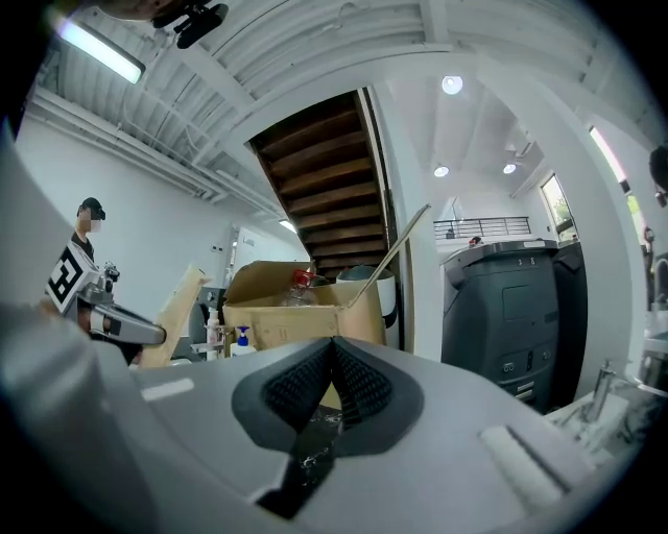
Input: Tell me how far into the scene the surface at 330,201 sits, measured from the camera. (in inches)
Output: Roughly 70.9 inches
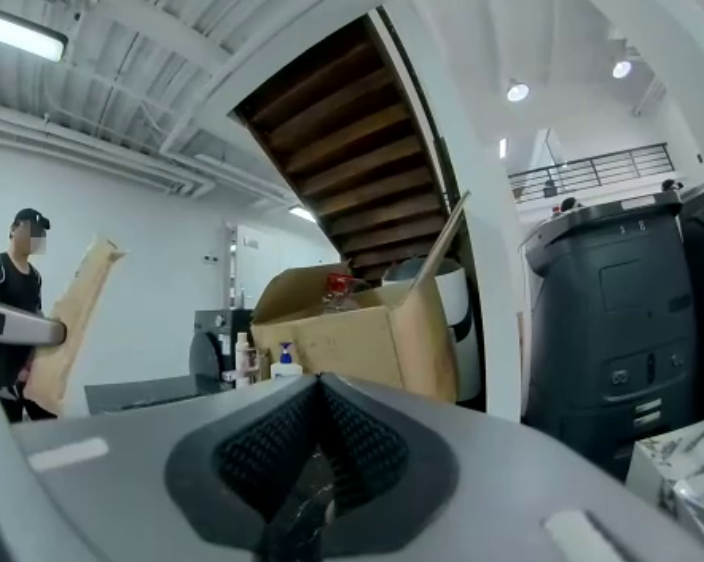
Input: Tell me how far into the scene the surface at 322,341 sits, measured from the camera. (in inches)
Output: Roughly 23.1 inches
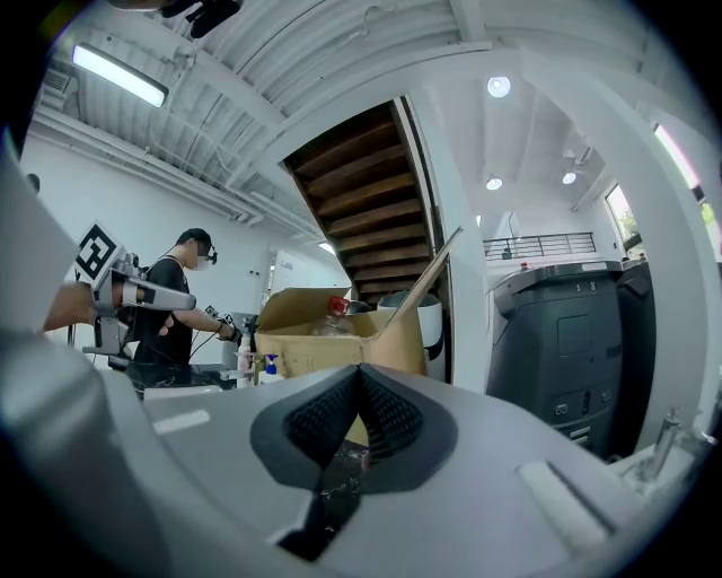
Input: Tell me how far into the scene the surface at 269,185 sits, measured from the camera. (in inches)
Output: Roughly 75.9 inches
